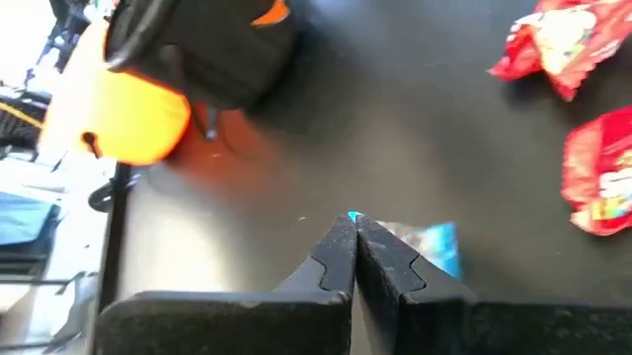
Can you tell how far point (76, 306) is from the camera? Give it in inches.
104.7 inches
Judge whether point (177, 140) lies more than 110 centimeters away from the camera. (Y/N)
N
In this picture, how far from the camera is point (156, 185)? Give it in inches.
19.0 inches
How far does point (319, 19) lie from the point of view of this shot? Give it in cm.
33.0 centimeters
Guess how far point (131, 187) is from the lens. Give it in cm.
55.0 centimeters
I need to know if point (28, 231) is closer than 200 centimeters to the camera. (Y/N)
N
